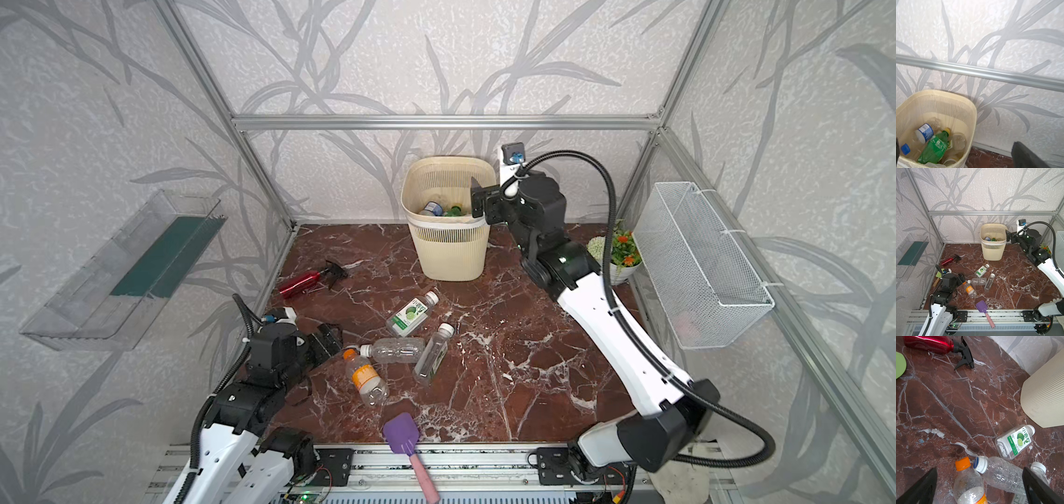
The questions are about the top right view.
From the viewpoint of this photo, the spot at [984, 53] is 434 millimetres away.
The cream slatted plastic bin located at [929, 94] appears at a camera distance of 426 millimetres.
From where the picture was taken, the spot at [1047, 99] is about 503 millimetres away.
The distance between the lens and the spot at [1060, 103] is 506 millimetres.
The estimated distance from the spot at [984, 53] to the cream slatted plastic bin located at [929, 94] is 256 millimetres.
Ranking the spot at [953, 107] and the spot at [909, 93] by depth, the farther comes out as the spot at [909, 93].
